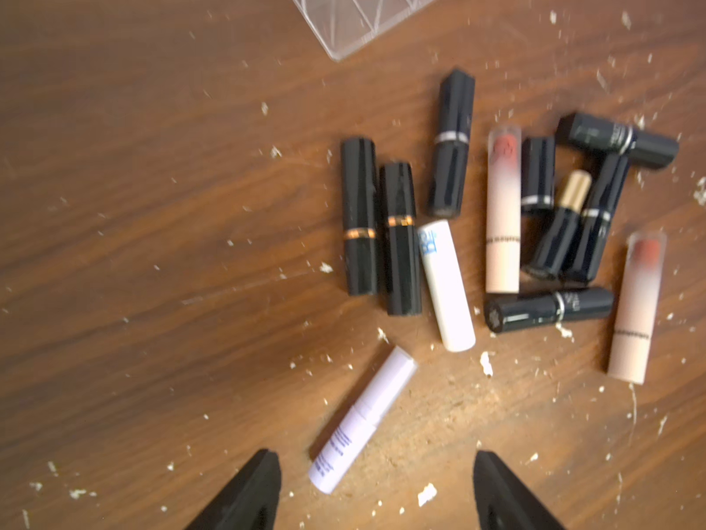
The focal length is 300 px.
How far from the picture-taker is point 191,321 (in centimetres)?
16.9

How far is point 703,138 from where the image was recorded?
21.6 centimetres

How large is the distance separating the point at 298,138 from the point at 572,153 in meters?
0.183

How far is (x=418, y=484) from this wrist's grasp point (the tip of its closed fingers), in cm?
11.1

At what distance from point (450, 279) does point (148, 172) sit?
17.6cm

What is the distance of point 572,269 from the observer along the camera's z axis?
0.177 m

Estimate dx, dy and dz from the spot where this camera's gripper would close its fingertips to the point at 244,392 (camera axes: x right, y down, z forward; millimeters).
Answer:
(-67, 10, 77)

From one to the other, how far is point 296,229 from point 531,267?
0.478 ft

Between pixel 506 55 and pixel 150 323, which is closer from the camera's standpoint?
pixel 150 323

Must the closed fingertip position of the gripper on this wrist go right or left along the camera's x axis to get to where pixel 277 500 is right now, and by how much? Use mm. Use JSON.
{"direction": "left", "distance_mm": 30}

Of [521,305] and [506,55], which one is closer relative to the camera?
[521,305]

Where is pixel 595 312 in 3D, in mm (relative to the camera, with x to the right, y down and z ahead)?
(151, 28, 173)

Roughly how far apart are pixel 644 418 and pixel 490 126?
219mm

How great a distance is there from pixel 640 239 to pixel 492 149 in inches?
4.67

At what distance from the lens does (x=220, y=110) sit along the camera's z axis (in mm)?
182

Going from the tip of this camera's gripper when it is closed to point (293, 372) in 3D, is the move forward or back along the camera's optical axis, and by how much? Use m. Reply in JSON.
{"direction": "forward", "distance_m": 0.081}

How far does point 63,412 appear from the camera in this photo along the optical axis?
16.0 centimetres

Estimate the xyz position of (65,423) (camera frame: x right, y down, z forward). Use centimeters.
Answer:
(-14.9, 7.7, 16.0)

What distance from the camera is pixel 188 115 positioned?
18.0 cm

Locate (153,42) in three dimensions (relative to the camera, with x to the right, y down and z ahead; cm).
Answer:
(-10.9, -11.4, 18.3)

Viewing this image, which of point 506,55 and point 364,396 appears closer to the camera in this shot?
point 364,396

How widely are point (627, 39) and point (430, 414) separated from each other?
0.287 metres

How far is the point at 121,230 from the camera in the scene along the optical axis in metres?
0.171

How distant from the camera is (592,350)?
0.190m

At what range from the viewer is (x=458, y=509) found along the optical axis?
172mm
